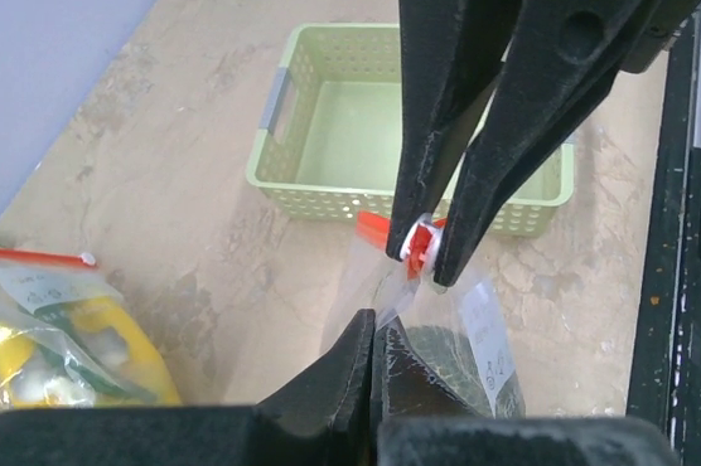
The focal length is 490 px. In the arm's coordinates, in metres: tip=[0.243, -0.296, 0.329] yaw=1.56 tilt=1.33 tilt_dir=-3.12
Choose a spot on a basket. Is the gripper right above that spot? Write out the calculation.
Basket: pixel (325, 154)
Spot straight below the gripper: (439, 438)
Offset right in the picture ~ -0.117 m
Offset up in the picture ~ 0.302 m
Picture right, in the arm's axes = (cos(yaw), sin(yaw)) = (cos(1.56), sin(1.56)) = (0.011, 1.000)
Picture up, in the arm's axes = (-sin(yaw), cos(yaw)) = (-1.000, 0.011)
Move = offset right * picture right + offset up * picture up = -0.117 * (0.011, 1.000) + 0.302 * (-1.000, 0.011) = (-0.303, -0.114) m
Goal = tip + move = (0.243, -0.296) + (-0.303, -0.114) = (-0.060, -0.410) m
Length of the move = sqrt((-0.303)**2 + (-0.114)**2) = 0.324 m
Lined up (within 0.02 m)? 0.324 >= 0.02, so no
